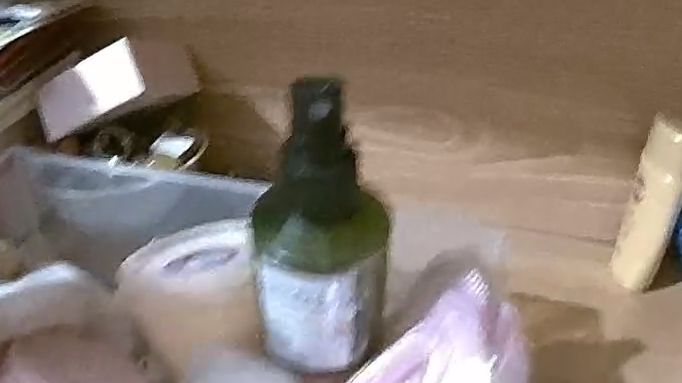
### Does the dark green spray bottle have a width larger than 6cm? Yes or no?
no

### The cream tube remains still. In the picture, must the small pink box at (x=98, y=85) travel down or up to get to it?
down

### Which horizontal direction in the frame leads the small pink box at (x=98, y=85) to the cream tube?
right

### Taking the dark green spray bottle as the fixed target, in which direction, right or left, must the small pink box at (x=98, y=85) travel within the frame?
right

